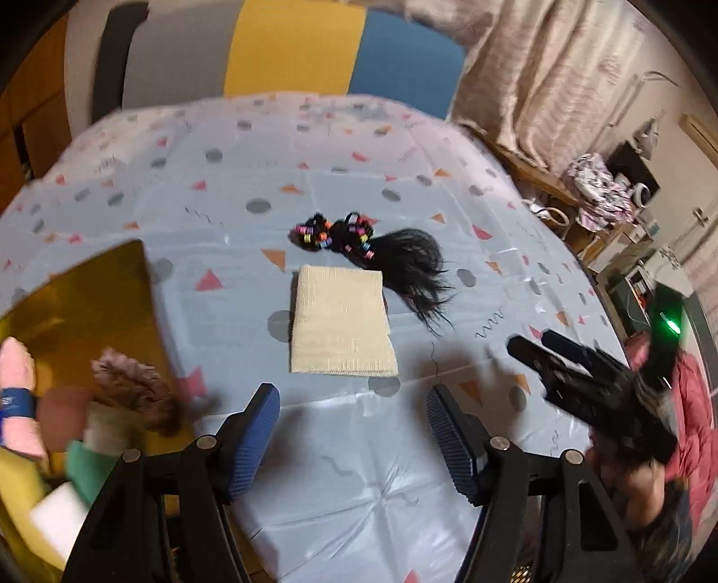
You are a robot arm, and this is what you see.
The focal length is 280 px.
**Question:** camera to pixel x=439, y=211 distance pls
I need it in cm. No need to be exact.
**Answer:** About 41 cm from the camera.

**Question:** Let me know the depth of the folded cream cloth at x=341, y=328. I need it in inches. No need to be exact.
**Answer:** 9 in.

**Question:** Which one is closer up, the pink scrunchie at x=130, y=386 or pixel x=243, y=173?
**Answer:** Should be the pink scrunchie at x=130, y=386.

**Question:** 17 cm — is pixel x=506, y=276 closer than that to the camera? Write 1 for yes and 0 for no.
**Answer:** 0

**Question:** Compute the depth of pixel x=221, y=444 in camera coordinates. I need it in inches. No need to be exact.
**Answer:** The depth is 3 in.

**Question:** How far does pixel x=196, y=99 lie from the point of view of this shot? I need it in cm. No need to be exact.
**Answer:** Roughly 54 cm.

